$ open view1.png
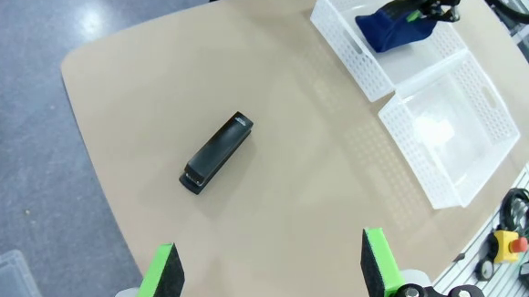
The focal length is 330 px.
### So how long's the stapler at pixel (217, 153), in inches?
4.7 inches

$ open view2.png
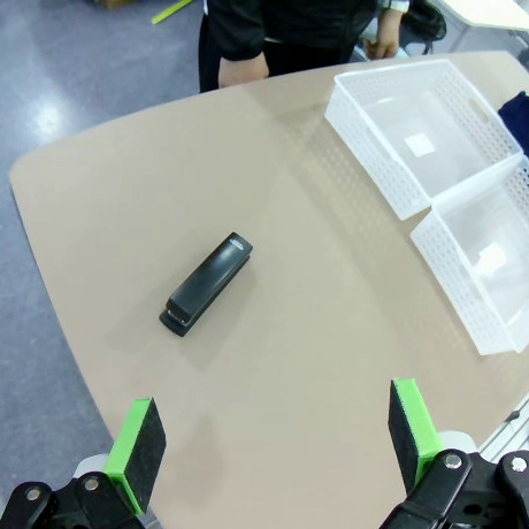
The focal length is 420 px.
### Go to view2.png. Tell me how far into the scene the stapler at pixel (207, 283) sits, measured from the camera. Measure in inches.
15.5 inches

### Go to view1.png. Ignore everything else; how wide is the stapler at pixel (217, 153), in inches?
1.3 inches

